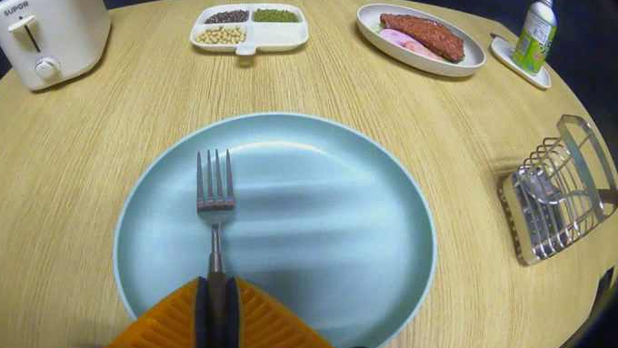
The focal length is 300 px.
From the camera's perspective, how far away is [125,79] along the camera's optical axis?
29.4 centimetres

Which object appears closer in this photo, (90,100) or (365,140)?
(365,140)

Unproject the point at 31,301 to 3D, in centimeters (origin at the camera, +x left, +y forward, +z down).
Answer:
(19.7, 13.1, 12.1)

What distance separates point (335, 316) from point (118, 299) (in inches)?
5.67

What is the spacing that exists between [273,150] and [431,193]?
0.139m

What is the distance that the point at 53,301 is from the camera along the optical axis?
138mm

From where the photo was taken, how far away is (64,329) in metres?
0.128

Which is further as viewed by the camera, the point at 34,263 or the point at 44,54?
the point at 44,54

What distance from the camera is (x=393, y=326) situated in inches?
5.79

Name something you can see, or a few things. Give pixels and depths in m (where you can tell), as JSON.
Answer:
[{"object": "bench", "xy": [21, 186], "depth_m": 0.188}, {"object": "fork", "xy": [215, 204], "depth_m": 0.191}, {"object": "pale blue plate", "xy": [356, 259], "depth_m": 0.193}, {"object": "wire cutlery holder", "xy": [556, 200]}]

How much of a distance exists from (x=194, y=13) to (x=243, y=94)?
289 mm

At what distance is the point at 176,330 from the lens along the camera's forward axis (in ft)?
0.287

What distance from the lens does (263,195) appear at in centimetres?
21.4

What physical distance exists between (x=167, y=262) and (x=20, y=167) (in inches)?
8.62

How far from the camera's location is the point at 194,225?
190 mm

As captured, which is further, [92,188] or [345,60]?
[345,60]

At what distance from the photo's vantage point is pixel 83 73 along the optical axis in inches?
11.50

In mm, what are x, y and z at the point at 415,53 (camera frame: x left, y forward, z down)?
(-141, 321, -160)
